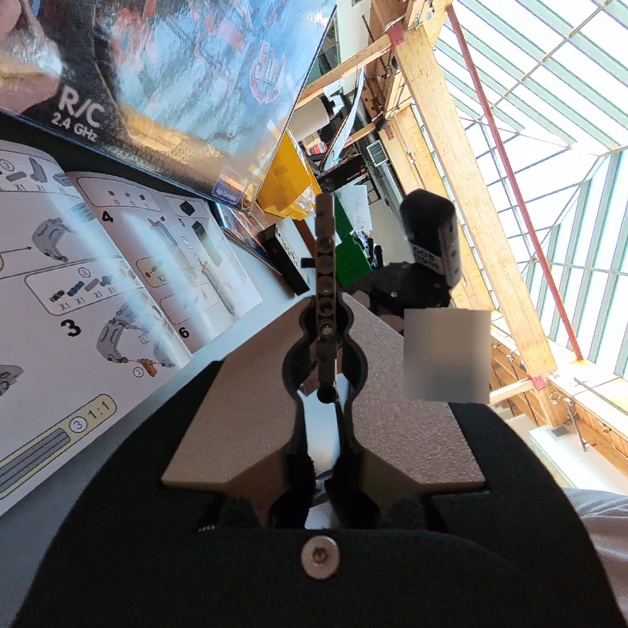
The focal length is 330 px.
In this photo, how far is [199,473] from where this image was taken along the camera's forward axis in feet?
0.217

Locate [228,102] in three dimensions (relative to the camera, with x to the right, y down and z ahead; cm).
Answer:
(-6.2, -15.5, 25.3)

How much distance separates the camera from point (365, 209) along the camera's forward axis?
1.772 metres

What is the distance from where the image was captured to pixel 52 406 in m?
0.124

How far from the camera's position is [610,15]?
4.274 metres

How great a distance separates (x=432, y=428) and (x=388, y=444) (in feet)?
0.038

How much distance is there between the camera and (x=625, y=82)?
4654mm

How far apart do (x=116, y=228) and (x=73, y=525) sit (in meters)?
0.190

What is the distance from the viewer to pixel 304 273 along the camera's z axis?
1.802 ft

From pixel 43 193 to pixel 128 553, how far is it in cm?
16.4

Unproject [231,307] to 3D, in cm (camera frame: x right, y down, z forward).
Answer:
(-7.3, -0.5, 30.3)

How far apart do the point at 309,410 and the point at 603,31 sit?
691.0cm

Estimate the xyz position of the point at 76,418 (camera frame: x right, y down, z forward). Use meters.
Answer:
(-0.090, 0.040, 0.129)

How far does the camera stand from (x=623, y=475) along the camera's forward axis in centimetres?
446.0

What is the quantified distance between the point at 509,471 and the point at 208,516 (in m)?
0.058

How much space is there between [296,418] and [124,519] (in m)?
0.036

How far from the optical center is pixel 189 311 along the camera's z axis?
23.1cm

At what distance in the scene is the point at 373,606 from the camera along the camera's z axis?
43mm
